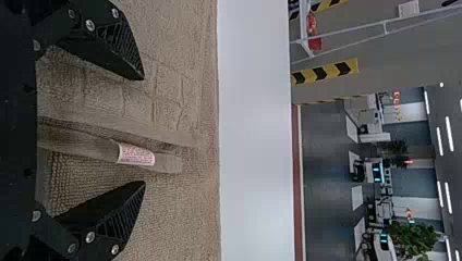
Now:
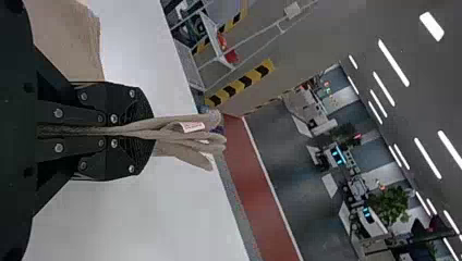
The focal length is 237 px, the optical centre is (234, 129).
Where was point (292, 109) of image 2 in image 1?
[349, 109]
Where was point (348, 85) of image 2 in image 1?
[420, 100]
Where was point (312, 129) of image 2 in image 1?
[360, 135]
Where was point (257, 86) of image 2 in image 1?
[330, 82]
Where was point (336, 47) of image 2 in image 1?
[441, 67]
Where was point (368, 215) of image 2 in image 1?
[384, 242]
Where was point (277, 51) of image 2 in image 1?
[369, 53]
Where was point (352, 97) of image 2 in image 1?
[419, 115]
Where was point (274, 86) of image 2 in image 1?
[347, 87]
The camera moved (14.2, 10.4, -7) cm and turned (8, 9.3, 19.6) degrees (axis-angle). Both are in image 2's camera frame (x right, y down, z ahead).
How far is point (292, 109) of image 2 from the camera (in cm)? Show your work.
Match in image 1: (349, 109)
Lens distortion: small
Corrected for the turn = (349, 109) rotated by (-8, -9.3, -19.6) degrees = (297, 113)
Parallax in x = 297 − 292 = 5 px, too small to triangulate
Depth by eye ≈ 705.4 cm
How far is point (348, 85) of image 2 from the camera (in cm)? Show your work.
Match in image 1: (420, 100)
Lens distortion: small
Corrected for the turn = (420, 100) rotated by (-8, -9.3, -19.6) degrees = (350, 86)
Parallax in x = 350 − 348 = 2 px, too small to triangulate
Depth by eye ≈ 1122.6 cm
